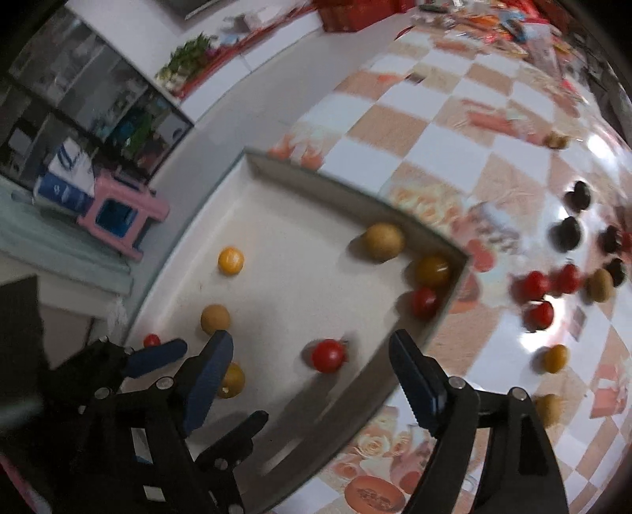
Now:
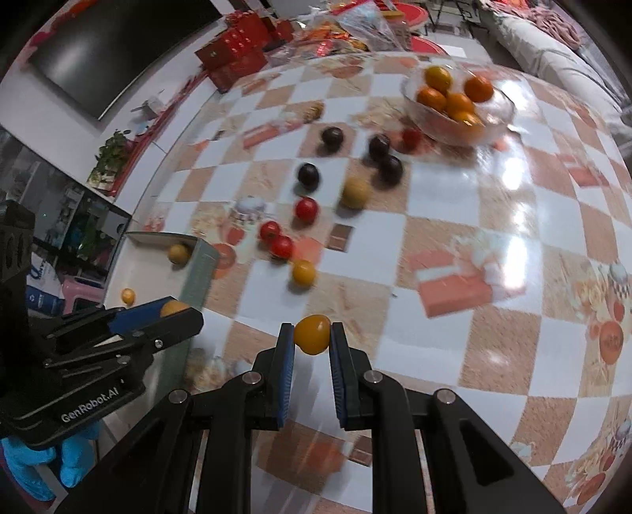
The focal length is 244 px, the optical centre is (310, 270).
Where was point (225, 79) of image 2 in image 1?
[335, 21]
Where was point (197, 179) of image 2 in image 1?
[391, 123]
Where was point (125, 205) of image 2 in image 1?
[190, 111]
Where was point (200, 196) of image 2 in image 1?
[404, 153]
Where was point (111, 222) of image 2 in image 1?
[168, 124]
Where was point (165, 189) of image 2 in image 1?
[317, 109]
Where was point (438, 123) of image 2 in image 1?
out of view
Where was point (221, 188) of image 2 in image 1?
[445, 162]
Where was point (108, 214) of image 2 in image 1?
[168, 115]
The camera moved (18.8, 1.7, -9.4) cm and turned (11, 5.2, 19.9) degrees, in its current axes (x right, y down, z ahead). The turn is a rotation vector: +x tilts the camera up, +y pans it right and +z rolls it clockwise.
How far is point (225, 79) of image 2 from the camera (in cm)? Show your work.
In image 1: (335, 21)
Lens distortion: too large to triangulate
Estimated depth ≈ 159.9 cm
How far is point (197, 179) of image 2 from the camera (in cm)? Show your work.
In image 1: (391, 123)
Lens distortion: too large to triangulate
Estimated depth ≈ 32.6 cm
